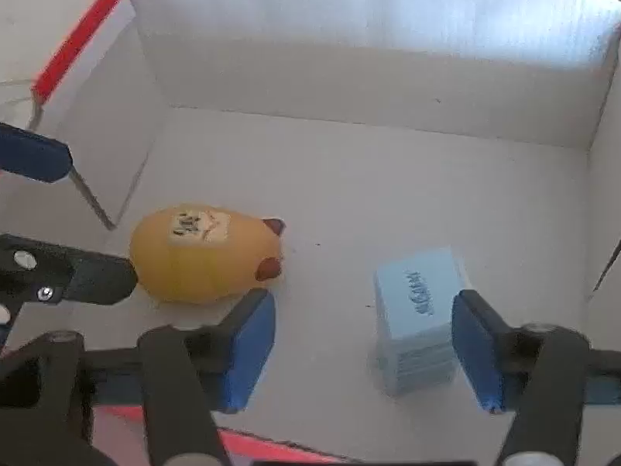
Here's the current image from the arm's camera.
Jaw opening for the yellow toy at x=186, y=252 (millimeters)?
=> 47 millimeters
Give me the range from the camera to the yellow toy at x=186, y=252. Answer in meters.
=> 0.253 meters
